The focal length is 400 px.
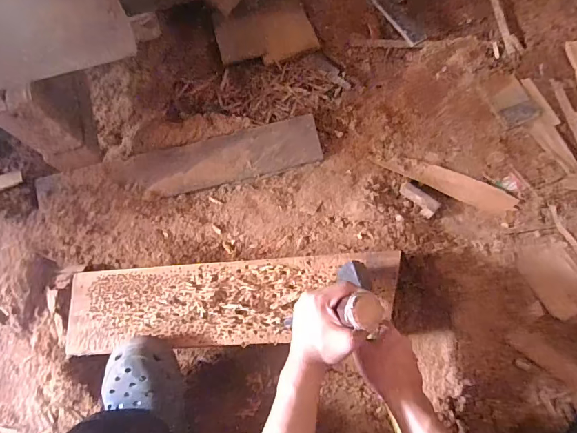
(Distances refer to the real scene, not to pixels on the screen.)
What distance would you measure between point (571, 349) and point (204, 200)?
65.0 centimetres

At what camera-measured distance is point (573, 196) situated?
2.254ft

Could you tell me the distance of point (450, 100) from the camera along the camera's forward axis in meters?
0.77

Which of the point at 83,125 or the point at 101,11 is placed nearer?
the point at 101,11

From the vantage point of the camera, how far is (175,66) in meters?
0.76

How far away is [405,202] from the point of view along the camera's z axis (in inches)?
27.59

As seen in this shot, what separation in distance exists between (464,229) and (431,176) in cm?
10.6

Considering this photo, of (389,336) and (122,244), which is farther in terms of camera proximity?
(122,244)

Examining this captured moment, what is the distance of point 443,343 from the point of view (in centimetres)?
62.4

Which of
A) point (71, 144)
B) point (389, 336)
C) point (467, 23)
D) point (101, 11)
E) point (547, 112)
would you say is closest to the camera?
point (101, 11)

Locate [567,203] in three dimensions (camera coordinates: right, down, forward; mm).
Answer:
(477, -23, 684)

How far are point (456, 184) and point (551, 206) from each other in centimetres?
16.4

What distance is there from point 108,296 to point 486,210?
2.067ft

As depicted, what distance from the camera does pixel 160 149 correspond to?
0.70m

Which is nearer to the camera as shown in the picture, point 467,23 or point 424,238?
point 424,238

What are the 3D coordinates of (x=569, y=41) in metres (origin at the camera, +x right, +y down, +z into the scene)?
(0.554, -0.346, 0.787)

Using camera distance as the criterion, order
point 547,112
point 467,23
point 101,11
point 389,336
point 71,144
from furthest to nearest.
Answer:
1. point 467,23
2. point 547,112
3. point 71,144
4. point 389,336
5. point 101,11

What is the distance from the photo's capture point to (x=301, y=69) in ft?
2.51

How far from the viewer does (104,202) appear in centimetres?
65.1

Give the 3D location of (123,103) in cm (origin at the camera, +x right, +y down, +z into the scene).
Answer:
(-30.5, -20.9, 74.1)

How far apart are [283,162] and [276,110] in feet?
0.34

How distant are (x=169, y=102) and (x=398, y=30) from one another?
1.501ft

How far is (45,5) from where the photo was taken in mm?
392
